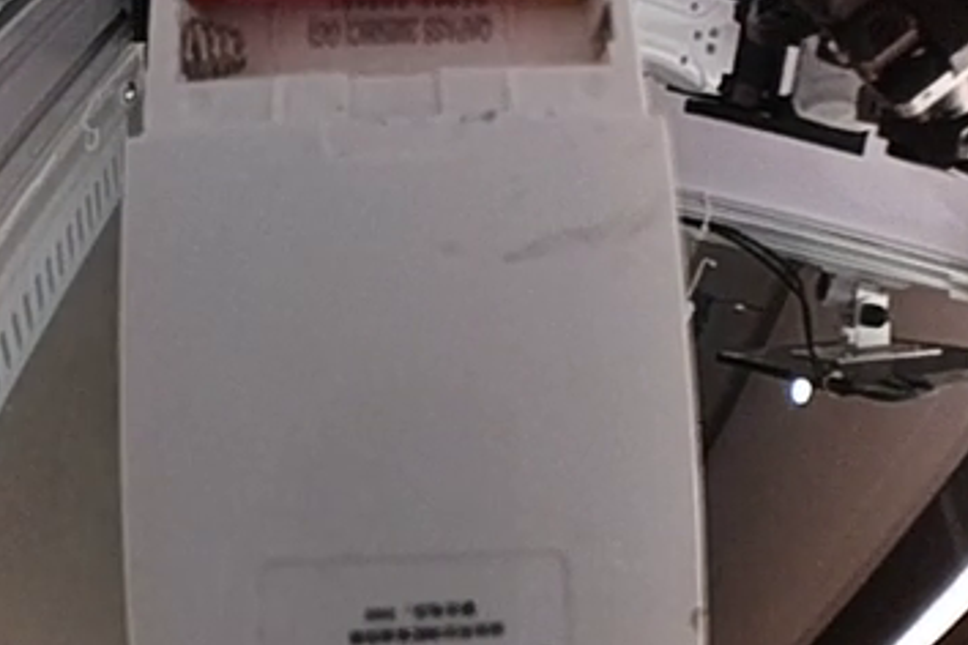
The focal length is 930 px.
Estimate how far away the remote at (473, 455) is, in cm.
8.2
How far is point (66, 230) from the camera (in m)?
0.365
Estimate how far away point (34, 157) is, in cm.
32.0
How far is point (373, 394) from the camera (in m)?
0.080
